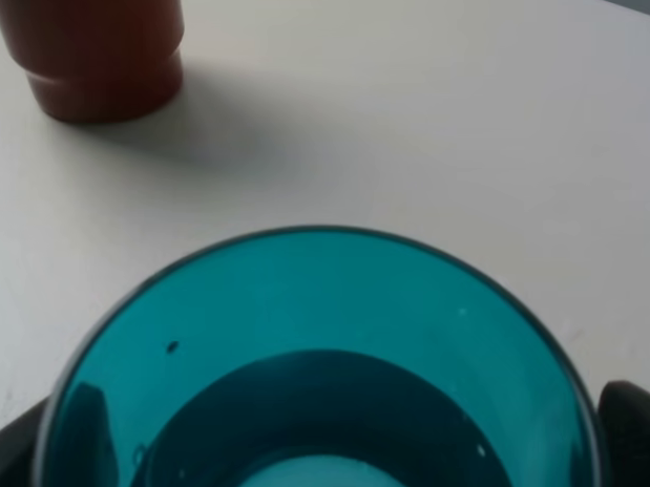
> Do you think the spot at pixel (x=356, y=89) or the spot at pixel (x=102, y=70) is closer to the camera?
the spot at pixel (x=102, y=70)
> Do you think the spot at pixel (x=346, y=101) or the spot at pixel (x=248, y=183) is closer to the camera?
the spot at pixel (x=248, y=183)
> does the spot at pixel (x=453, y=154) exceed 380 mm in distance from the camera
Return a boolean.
false
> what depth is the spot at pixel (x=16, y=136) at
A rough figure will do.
290 mm
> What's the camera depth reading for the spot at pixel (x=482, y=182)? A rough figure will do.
276 mm
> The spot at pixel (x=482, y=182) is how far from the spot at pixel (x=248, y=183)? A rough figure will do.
100 mm
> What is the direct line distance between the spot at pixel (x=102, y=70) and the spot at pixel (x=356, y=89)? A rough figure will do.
120 mm
